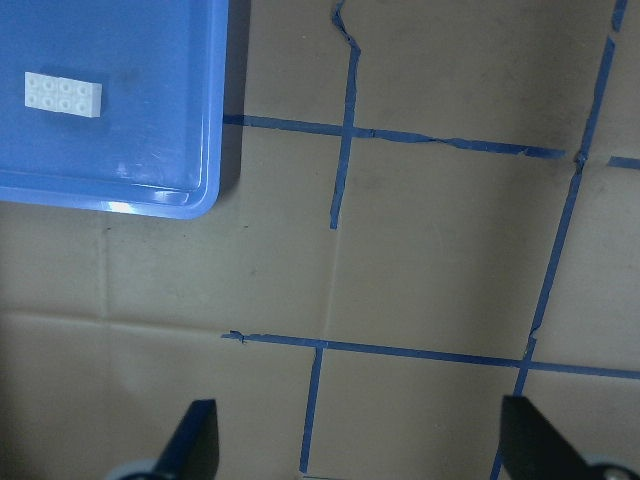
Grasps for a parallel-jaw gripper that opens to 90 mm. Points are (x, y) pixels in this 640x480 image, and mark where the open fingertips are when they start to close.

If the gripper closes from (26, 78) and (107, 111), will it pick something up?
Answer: Yes

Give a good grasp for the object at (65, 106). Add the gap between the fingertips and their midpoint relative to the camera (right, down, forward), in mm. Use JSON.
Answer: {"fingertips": [[66, 122], [68, 66]], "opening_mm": 54, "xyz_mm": [-252, -138, 448]}

